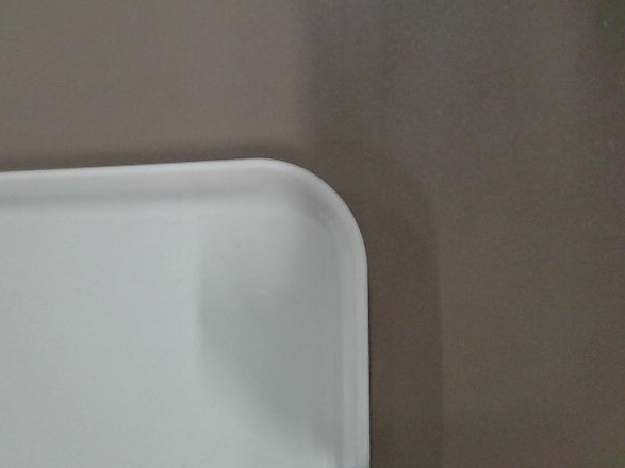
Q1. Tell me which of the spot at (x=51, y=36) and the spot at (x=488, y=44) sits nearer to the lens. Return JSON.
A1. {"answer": "spot at (x=488, y=44)"}

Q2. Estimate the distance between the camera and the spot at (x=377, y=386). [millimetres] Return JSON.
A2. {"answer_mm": 157}

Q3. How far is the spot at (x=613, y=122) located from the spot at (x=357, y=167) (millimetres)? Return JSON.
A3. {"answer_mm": 76}

